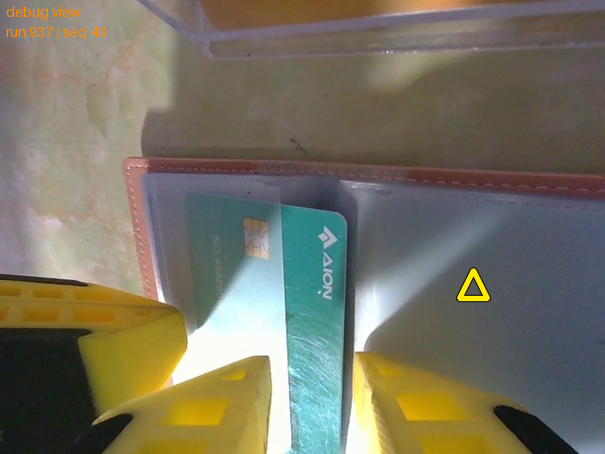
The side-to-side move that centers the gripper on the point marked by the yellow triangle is 3.6 centimeters to the right.
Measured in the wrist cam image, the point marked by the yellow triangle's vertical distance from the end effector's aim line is 2.6 centimeters up.
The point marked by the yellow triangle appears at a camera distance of 8.2 centimeters.
